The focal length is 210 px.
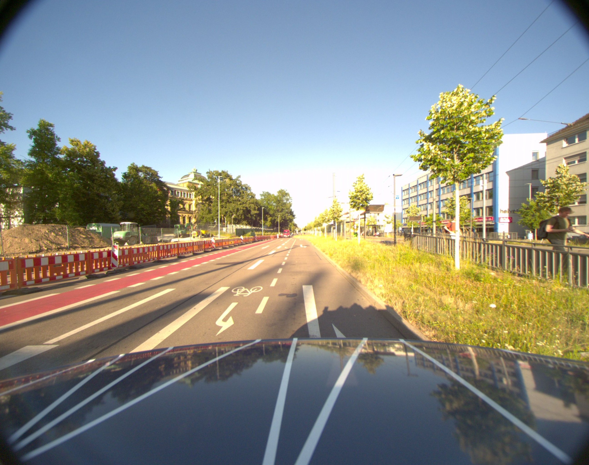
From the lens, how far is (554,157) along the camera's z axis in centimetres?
2995

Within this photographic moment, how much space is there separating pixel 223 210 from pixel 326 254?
5663 centimetres

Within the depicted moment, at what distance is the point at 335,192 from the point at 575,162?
106 ft

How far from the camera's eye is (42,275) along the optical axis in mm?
9093

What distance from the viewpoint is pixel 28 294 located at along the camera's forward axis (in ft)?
20.5

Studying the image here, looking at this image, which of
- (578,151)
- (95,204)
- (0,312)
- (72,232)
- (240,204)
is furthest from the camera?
(240,204)

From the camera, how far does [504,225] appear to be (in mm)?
38680

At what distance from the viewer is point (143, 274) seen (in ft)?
31.2

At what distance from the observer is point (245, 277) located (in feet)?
25.5

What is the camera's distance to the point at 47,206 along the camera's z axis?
98.6ft

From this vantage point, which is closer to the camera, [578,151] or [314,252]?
[314,252]

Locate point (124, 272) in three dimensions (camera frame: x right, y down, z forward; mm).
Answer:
(-8320, 1830, 10055)

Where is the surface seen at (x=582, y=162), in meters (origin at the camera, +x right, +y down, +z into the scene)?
(37.37, -9.35, 26.94)

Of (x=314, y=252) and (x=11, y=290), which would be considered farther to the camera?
(x=314, y=252)

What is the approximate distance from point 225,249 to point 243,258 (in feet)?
30.5

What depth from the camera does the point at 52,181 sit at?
3084cm

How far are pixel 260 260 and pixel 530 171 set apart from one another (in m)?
54.1

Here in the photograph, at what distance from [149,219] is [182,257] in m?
36.1

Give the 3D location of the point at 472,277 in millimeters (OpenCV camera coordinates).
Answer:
(4678, 1120, 5475)

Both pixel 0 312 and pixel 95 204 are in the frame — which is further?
pixel 95 204

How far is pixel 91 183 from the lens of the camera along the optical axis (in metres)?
35.7

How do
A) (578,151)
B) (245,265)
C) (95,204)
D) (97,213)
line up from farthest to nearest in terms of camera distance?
(95,204), (97,213), (578,151), (245,265)

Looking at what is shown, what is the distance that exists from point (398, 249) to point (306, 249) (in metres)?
10.2
